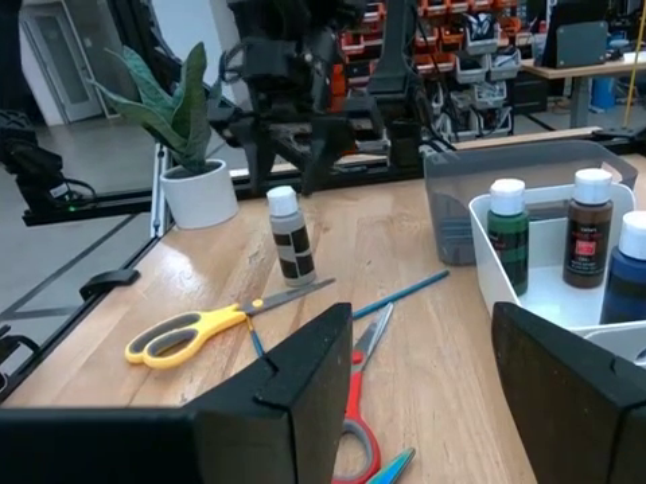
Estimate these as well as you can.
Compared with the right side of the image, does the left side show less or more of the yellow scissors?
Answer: more
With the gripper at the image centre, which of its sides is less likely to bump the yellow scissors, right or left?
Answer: right
